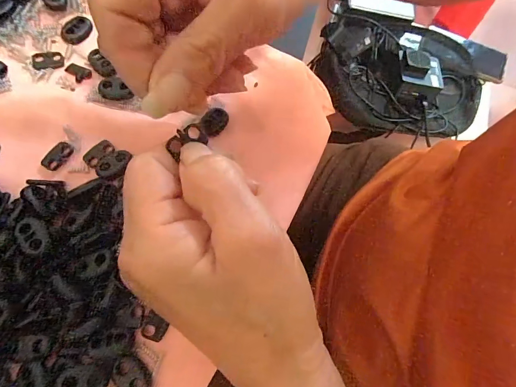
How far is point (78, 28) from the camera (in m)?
0.224
